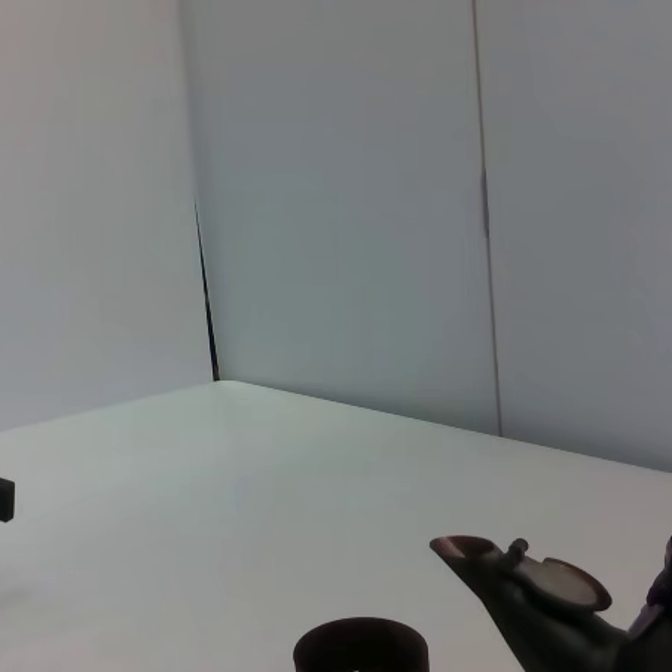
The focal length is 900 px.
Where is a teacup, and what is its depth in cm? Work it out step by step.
Position in the image: (359, 665)
Endpoints: (295, 665), (428, 665)
Apparent size = 428 - 295 = 133 px
Actual size ≈ 5.1 cm
Depth = focal length * actual size / apparent size = 900 * 5.1 / 133 = 34.5 cm
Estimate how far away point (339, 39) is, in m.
0.762
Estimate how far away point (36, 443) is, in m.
0.825
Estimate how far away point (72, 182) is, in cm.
89.6
